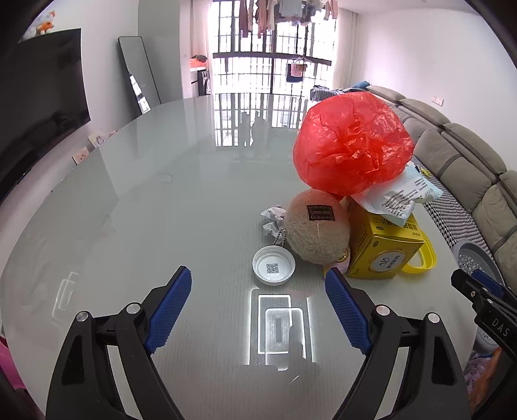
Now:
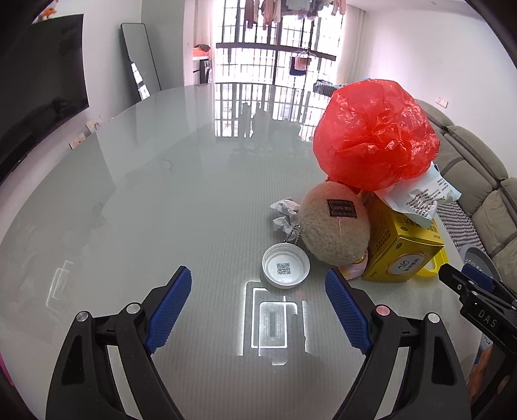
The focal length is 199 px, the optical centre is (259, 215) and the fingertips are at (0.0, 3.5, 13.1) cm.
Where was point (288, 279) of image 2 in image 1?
[277, 277]
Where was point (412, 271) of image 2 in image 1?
[395, 268]
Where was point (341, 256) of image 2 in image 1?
[321, 255]
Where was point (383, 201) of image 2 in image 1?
[359, 203]
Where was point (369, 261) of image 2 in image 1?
[352, 259]
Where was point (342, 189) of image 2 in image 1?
[322, 195]
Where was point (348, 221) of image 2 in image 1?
[326, 223]
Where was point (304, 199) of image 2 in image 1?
[288, 205]
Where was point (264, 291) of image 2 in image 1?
[257, 289]
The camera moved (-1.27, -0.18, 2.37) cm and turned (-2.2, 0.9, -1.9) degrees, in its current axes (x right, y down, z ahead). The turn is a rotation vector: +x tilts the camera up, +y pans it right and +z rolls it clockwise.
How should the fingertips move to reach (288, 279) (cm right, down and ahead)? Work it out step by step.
Match in image 1: (277, 277)
Lens distortion: too large to triangulate
Depth by eye ~ 15.8 cm
Right of the camera ~ 2.5 cm
Down from the camera ~ 5.3 cm
From the fingertips = (right, down, depth) - fingertips = (2.5, 5.3, 15.8) - (0.0, 3.5, 13.1) = (2.5, 1.8, 2.7) cm
Is that point where the fingertips would close? no
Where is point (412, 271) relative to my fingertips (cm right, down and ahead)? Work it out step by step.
Match in image 1: (395, 268)
Lens distortion: too large to triangulate
Depth by eye ~ 14.8 cm
Right of the camera ~ 15.2 cm
Down from the camera ~ 5.5 cm
From the fingertips = (right, down, depth) - fingertips = (15.2, 5.5, 14.8) - (0.0, 3.5, 13.1) = (15.2, 2.0, 1.7) cm
Is that point where the fingertips would close? no
